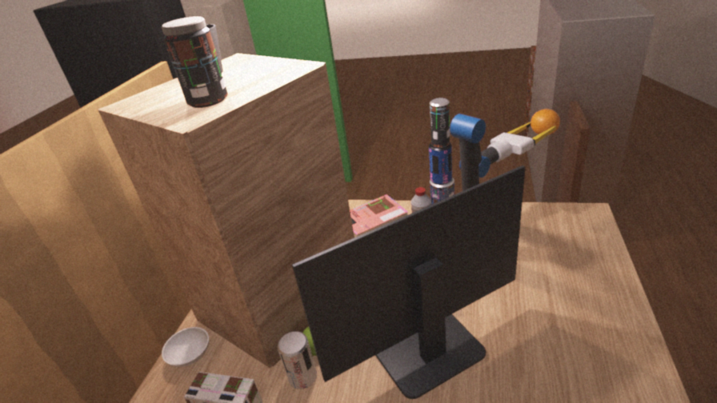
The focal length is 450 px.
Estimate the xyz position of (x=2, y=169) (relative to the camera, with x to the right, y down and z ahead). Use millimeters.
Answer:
(-760, -67, 968)

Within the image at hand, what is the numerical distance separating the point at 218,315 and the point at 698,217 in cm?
250.6

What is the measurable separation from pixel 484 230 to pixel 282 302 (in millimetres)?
480

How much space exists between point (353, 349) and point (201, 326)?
0.507 metres

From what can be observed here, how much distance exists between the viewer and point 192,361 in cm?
108.1

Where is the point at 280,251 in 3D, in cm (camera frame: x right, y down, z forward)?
(-17.1, 10.9, 99.4)

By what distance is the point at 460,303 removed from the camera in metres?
1.023

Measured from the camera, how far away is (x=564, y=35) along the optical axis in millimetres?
2007

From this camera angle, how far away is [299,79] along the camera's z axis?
911mm

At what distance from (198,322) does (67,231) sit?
398 mm

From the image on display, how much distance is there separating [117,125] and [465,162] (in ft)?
2.501

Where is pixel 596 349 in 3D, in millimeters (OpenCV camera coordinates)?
(528, 327, 1008)

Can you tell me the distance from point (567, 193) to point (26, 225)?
210.5cm

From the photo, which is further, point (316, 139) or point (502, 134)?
point (502, 134)

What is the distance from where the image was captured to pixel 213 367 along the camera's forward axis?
109.7cm

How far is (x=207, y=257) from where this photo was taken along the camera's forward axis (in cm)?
94.8

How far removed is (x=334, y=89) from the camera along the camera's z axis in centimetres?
278.6

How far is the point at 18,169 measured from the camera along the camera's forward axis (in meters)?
1.003

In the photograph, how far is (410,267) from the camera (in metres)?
0.886

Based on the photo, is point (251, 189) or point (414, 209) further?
point (414, 209)

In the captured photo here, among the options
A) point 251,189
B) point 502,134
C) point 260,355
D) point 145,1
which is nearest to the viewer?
point 251,189

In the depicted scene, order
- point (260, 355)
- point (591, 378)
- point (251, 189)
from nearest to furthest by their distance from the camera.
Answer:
1. point (251, 189)
2. point (591, 378)
3. point (260, 355)

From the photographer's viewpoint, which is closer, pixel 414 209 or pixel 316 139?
pixel 316 139
